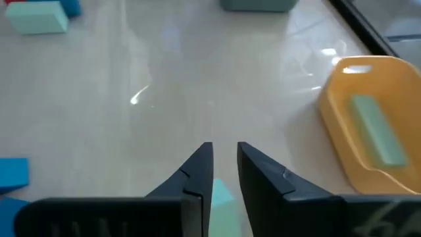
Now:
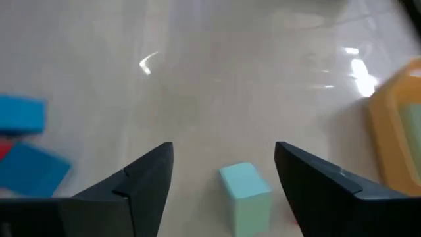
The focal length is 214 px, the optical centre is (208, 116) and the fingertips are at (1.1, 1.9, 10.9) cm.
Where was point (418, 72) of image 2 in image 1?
[349, 68]
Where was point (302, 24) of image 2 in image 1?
[256, 43]
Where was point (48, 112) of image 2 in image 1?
[32, 166]
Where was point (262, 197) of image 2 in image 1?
[229, 206]
